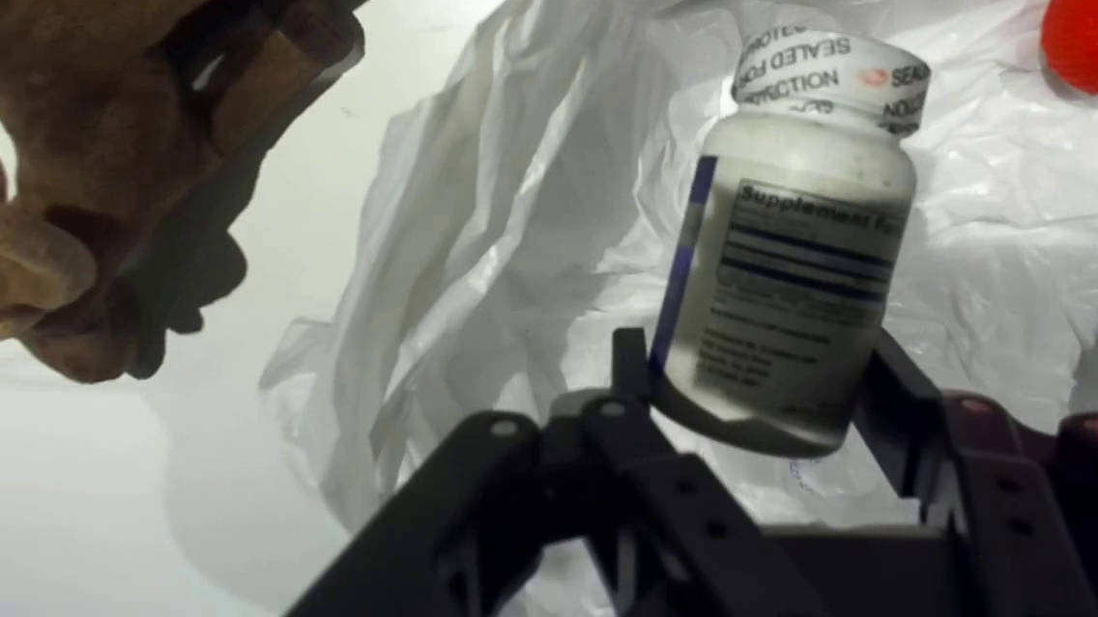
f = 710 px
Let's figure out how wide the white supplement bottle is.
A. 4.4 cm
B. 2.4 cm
A
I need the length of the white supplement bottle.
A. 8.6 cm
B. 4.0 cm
A
